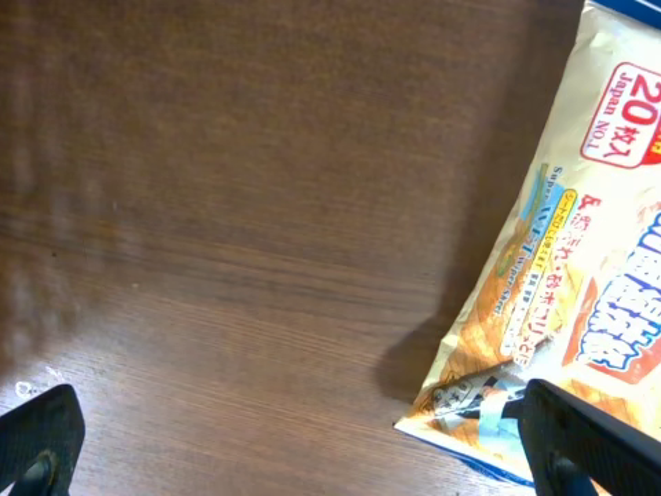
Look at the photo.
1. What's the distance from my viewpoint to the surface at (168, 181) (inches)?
9.3 in
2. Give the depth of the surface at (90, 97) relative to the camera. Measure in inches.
9.0 in
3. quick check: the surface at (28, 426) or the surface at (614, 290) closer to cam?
The surface at (28, 426)
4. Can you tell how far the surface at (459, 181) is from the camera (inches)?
9.0 in
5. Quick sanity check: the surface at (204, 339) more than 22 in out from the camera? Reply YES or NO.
NO
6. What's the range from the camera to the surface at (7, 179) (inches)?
9.5 in
